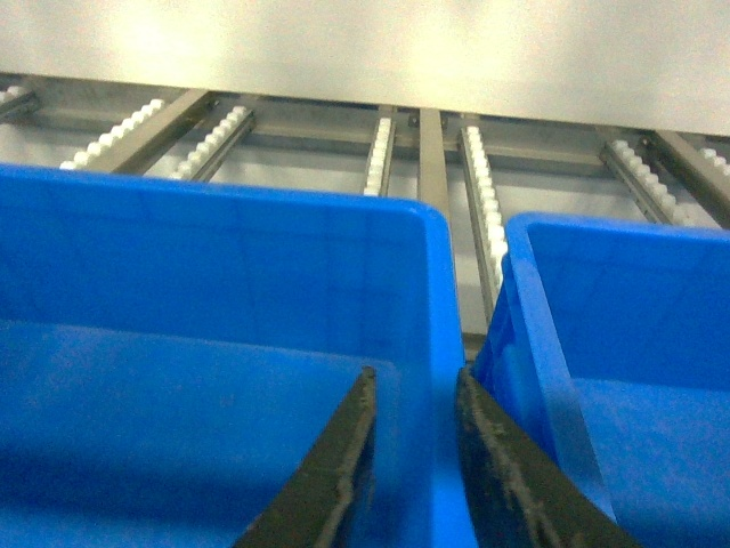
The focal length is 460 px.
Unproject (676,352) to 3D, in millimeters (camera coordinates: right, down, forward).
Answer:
(254, 55, 374)

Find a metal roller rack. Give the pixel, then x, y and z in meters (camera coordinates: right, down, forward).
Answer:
(479,194), at (0.172, -0.142, 0.713)

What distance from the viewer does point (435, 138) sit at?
30.81 inches

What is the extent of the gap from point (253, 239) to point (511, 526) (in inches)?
11.41

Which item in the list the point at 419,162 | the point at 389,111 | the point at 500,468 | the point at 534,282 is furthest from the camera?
the point at 389,111

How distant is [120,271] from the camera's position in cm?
36.6

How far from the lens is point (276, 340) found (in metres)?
0.402

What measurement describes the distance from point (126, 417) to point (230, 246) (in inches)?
6.40

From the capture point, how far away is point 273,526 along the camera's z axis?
6.1cm

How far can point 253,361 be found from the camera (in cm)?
39.9

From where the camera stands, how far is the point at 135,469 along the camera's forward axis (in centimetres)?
33.3

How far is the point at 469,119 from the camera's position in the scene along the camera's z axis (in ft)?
2.947

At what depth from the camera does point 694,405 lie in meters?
0.394

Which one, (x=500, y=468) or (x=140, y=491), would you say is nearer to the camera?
(x=500, y=468)

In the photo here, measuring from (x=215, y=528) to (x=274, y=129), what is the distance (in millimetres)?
791

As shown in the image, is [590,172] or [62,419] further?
[590,172]

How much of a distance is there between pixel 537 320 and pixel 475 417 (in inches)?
6.58

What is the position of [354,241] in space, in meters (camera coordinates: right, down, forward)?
(-0.011, -0.031, 0.325)
